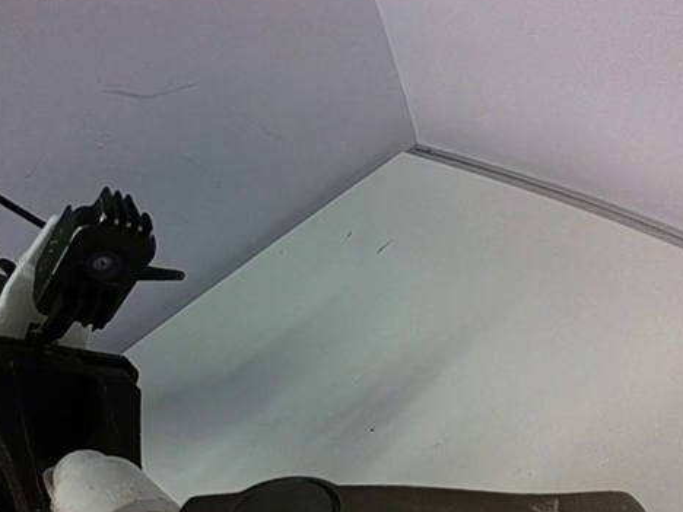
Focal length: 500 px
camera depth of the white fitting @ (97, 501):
12 cm.
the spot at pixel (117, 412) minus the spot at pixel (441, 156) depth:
-60 cm.
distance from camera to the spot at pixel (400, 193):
72 cm.
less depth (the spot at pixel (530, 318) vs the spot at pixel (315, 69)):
The spot at pixel (530, 318).
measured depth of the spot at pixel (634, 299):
45 cm.
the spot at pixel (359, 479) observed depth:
40 cm.
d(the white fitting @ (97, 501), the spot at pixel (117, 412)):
7 cm.
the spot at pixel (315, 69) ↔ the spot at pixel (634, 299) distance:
52 cm.
